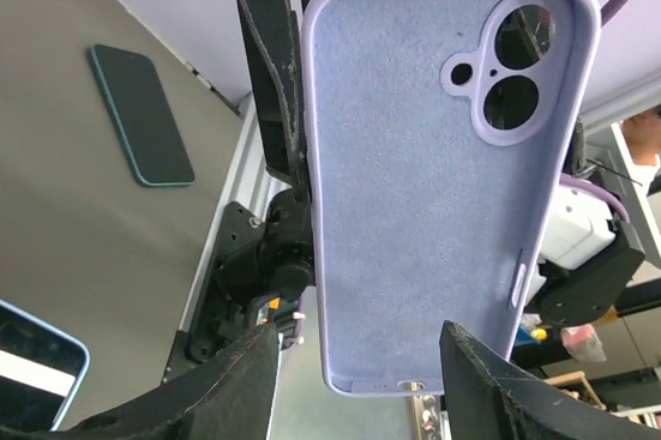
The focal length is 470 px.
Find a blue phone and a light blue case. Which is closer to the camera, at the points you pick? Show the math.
Blue phone: pixel (24, 366), depth ~ 30.9 cm
Light blue case: pixel (432, 198), depth ~ 14.9 cm
Comparison: 14.9 < 30.9
Closer to the camera: light blue case
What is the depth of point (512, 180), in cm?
14.6
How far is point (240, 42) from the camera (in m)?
0.602
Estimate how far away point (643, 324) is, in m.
4.057
